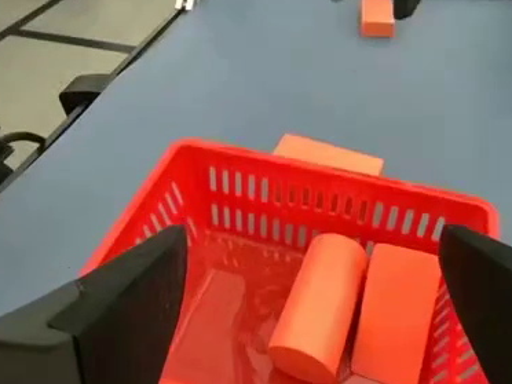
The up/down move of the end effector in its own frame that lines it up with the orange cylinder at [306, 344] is 0.07 m down.
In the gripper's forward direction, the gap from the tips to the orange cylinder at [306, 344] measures 0.04 m.
